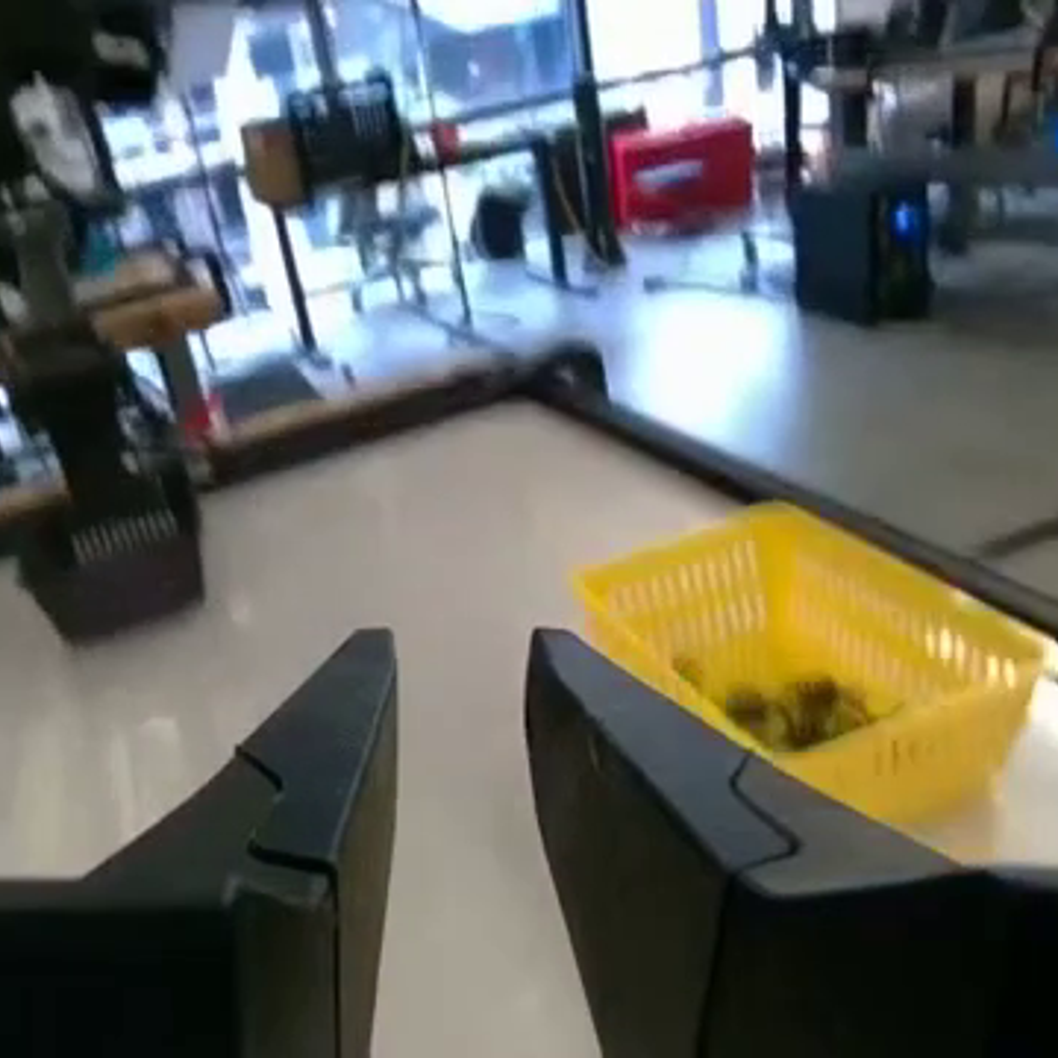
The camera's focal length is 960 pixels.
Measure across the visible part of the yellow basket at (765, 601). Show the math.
True size: about 15.9 cm
Opposite edges: (635, 555), (1006, 752)
Size in pixels = sqrt((1006 - 635)^2 + (752 - 555)^2) = 420 px
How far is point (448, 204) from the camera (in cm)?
348.3
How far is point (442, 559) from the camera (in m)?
0.577
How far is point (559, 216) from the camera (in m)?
3.693
